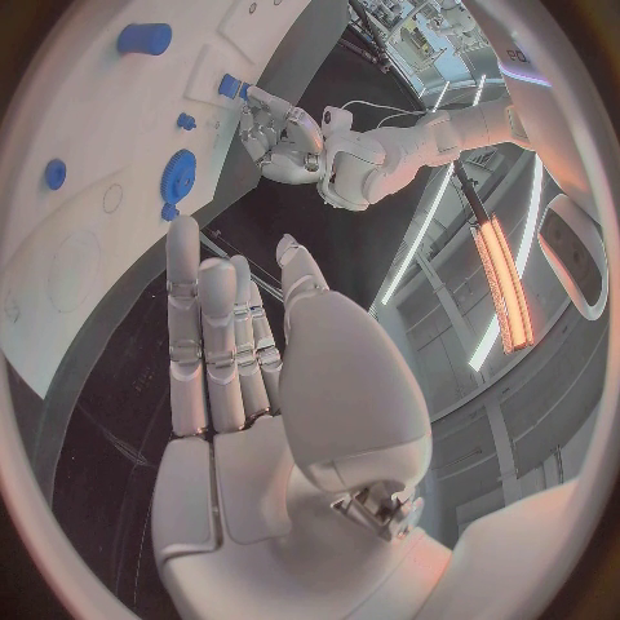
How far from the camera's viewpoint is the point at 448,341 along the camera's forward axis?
1.939 metres

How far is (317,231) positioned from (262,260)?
1.415 feet

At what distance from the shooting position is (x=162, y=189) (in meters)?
0.154

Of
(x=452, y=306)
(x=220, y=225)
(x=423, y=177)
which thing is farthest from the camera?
(x=452, y=306)

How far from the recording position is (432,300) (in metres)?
2.316

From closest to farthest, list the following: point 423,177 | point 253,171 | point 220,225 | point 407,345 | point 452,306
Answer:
point 253,171 → point 423,177 → point 220,225 → point 452,306 → point 407,345

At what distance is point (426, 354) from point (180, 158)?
2973mm

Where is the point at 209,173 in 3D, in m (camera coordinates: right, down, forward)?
(-0.177, -0.204, 0.262)

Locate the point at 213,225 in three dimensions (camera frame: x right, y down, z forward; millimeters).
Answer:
(-643, -480, 1093)

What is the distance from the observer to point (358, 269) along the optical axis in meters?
1.185

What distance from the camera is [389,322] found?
96.67 inches

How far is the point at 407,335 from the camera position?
255.5 centimetres

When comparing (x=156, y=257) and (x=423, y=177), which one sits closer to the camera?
(x=156, y=257)

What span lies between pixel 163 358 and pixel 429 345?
2.998 m

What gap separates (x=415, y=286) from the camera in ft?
8.646

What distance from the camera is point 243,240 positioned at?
46.54 inches

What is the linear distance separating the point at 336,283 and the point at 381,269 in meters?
0.342

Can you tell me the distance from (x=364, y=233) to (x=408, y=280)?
2229 millimetres

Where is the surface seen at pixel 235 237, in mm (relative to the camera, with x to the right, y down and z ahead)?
(-495, -421, 1171)

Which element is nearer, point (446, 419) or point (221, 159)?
point (221, 159)

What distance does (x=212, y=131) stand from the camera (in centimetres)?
18.8

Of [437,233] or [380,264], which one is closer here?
[380,264]

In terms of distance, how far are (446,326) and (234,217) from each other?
9.217ft
